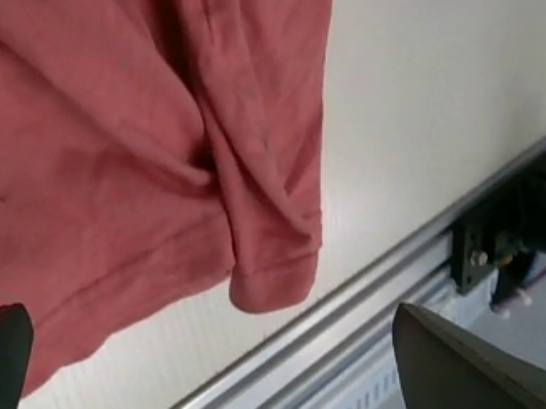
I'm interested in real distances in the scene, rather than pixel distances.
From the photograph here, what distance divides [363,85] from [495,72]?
0.501 ft

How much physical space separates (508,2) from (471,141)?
3.57 inches

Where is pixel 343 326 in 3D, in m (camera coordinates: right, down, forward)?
(0.040, 0.076, 0.407)

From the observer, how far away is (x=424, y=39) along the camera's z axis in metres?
0.379

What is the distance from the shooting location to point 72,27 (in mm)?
204

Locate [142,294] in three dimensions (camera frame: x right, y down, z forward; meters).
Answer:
(-0.055, 0.037, 0.264)

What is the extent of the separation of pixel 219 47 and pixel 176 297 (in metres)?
0.105

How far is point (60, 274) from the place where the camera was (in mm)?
240

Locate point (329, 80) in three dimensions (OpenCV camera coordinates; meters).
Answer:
(0.025, -0.060, 0.331)

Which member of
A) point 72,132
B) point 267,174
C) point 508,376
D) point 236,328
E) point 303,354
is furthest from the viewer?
point 303,354

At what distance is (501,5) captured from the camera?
439 mm

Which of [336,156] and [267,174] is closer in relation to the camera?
[267,174]

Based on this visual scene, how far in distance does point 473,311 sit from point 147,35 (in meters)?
0.412

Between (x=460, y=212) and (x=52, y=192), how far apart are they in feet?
1.081

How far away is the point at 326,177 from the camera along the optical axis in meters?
0.353

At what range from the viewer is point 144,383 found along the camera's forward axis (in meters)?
0.310

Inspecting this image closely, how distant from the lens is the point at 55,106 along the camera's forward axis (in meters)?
0.224

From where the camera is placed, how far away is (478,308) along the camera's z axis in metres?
0.557

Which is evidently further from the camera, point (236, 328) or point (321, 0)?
point (236, 328)

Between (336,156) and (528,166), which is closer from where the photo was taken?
(336,156)

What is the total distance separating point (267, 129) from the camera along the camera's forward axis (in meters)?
0.281

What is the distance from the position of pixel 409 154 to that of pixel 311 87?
0.397 ft

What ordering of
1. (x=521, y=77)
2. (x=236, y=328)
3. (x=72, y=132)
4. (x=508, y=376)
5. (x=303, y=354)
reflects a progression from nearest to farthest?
(x=508, y=376) → (x=72, y=132) → (x=236, y=328) → (x=303, y=354) → (x=521, y=77)
